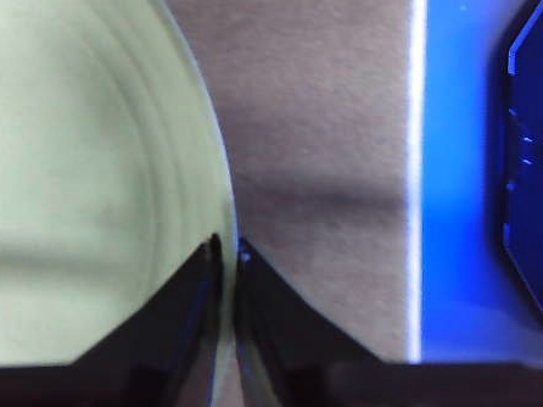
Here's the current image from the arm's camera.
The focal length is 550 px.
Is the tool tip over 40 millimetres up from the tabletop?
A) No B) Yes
B)
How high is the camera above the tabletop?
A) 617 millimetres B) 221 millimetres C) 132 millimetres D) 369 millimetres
B)
